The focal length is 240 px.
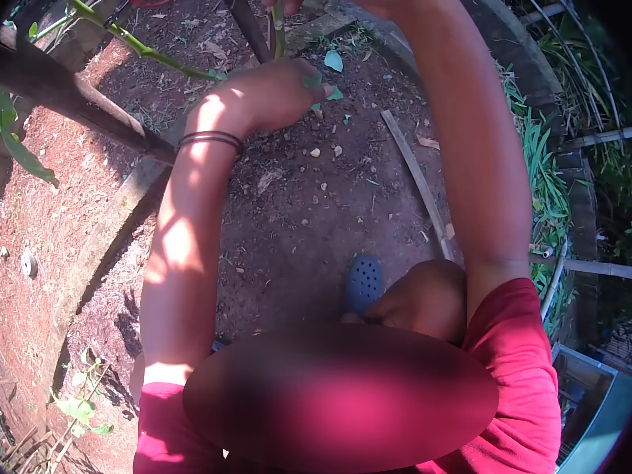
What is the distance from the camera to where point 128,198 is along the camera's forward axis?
458mm

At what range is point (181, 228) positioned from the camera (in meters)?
0.158

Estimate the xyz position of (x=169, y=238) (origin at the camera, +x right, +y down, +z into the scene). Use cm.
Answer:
(-11.0, 0.1, 15.9)

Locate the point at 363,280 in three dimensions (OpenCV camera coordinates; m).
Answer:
(0.133, 0.121, 0.662)

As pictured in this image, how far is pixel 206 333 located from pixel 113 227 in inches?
18.77

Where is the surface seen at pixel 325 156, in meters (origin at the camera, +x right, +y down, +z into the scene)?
(0.027, -0.218, 0.631)

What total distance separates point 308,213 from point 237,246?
0.210 metres

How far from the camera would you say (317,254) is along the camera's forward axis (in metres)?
0.677

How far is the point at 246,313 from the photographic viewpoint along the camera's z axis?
2.098 ft

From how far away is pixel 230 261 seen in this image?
616mm

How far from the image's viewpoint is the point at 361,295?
65.3cm

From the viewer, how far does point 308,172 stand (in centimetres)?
63.1

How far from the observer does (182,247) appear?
0.162 metres

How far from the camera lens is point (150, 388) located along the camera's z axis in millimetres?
154

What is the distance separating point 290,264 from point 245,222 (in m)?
0.169
